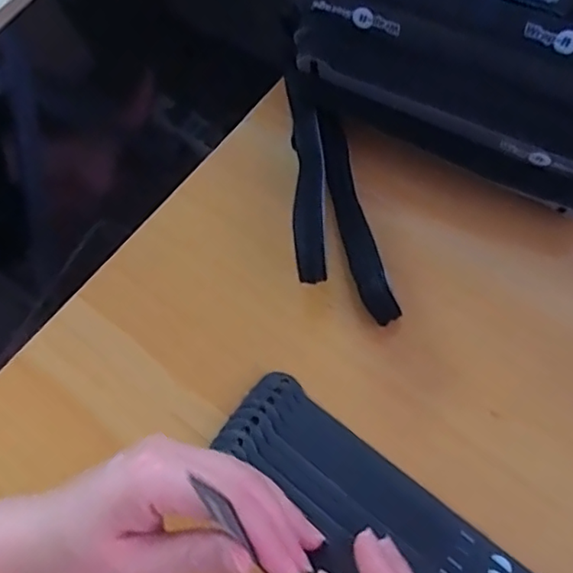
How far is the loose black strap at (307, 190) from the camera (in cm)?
38.3
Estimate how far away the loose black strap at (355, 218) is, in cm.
38.8
